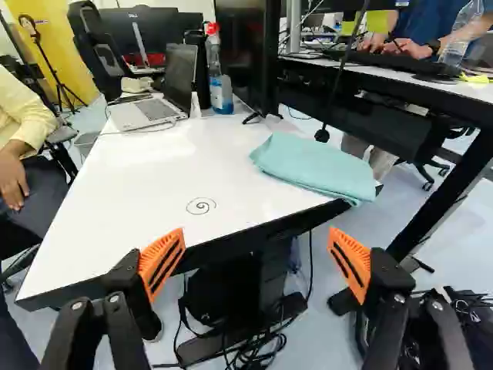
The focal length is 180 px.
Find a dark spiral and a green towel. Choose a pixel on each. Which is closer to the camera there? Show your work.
Dark spiral: pixel (200, 206), depth ≈ 33.2 cm
Green towel: pixel (311, 165), depth ≈ 40.8 cm
Comparison: 33.2 < 40.8
Closer: dark spiral
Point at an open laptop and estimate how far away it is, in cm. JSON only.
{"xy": [150, 112], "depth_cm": 67.7}
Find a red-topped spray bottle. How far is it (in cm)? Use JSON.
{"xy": [222, 92], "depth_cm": 66.1}
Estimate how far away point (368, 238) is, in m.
1.209
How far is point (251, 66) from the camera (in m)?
0.554
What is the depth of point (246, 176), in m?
0.402
